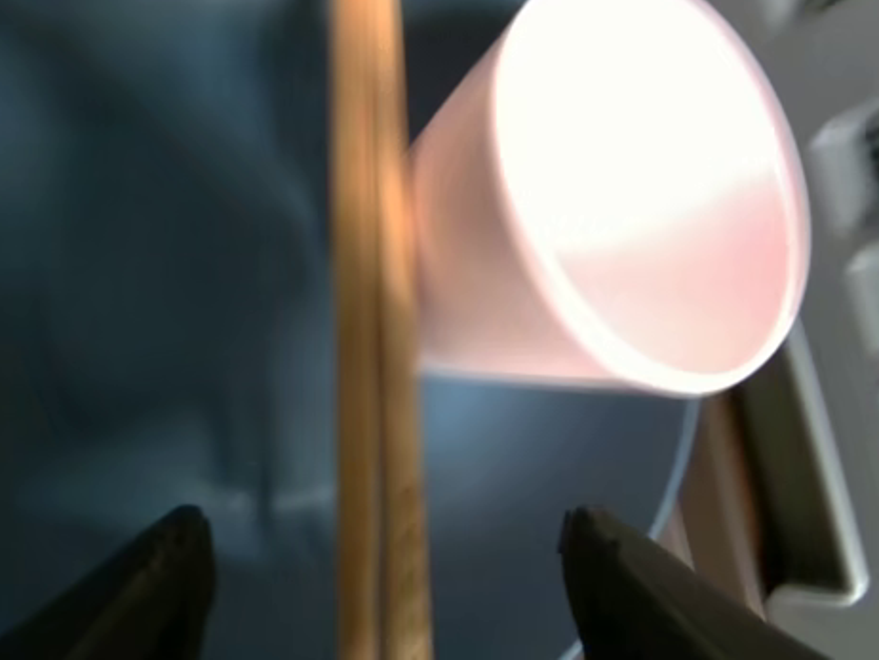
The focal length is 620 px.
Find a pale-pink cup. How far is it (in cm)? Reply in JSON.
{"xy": [613, 215], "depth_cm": 14.3}
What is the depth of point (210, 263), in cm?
15.5
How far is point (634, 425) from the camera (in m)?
0.16
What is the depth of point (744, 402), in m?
0.24
